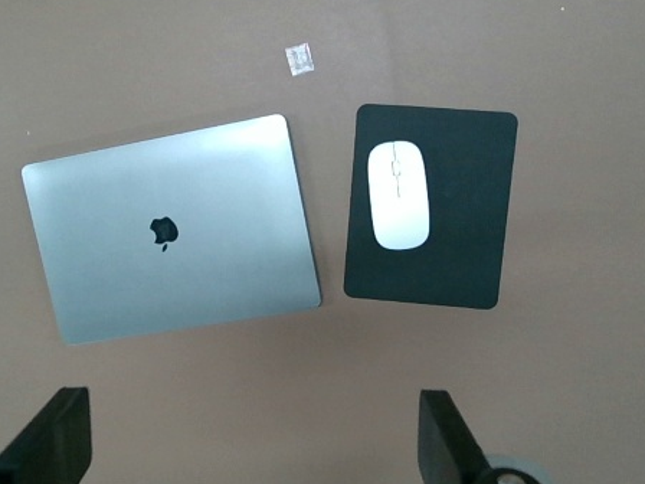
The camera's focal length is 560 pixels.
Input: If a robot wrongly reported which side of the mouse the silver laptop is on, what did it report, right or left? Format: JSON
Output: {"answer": "right"}
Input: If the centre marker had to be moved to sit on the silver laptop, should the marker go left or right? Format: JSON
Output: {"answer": "left"}
